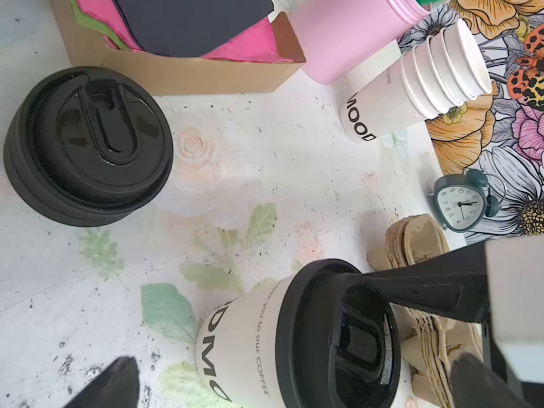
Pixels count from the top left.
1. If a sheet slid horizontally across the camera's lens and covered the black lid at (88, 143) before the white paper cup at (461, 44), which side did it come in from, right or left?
Left
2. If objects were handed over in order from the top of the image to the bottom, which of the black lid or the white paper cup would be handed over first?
The white paper cup
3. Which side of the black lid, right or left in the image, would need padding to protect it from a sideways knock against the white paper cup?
Right
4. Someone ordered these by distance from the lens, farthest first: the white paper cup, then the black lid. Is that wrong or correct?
Correct
